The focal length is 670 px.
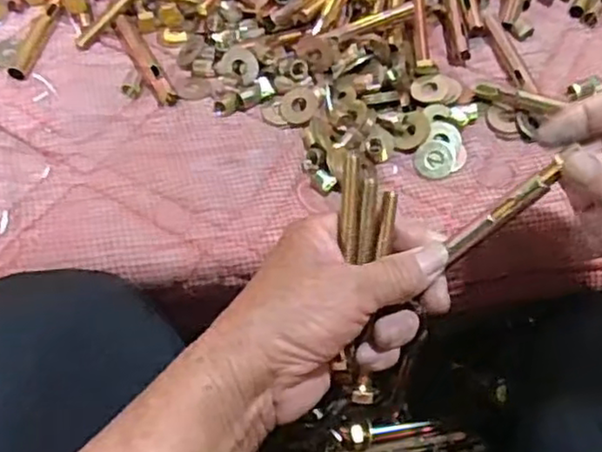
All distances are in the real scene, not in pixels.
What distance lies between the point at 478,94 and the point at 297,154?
12.7 cm

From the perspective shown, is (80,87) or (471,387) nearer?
(80,87)

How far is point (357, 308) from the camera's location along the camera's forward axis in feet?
0.970

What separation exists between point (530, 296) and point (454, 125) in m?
0.117

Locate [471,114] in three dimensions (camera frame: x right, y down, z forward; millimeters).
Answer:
(108, -71, 426)

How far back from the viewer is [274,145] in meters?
0.424

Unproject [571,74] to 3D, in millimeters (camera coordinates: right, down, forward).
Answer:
(186, -104, 460)

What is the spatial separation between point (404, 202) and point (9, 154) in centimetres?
24.1

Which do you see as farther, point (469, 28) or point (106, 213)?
point (469, 28)

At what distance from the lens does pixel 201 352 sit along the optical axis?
290mm

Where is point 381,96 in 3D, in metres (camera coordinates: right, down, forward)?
(0.051, -0.082, 0.428)

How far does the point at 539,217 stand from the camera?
1.310 feet

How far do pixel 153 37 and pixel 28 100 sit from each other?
96mm

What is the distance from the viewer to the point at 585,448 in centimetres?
36.1

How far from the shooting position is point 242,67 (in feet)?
1.480

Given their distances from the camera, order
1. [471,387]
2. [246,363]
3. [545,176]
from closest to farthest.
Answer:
1. [246,363]
2. [545,176]
3. [471,387]

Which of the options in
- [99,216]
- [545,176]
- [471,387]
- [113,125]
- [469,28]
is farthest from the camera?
[471,387]

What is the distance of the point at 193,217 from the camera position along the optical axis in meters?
0.391

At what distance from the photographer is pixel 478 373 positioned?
51.8 centimetres

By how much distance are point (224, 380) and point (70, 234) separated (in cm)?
15.3

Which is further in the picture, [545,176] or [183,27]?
[183,27]

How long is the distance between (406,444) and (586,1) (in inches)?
13.98

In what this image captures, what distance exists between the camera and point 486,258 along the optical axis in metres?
0.412
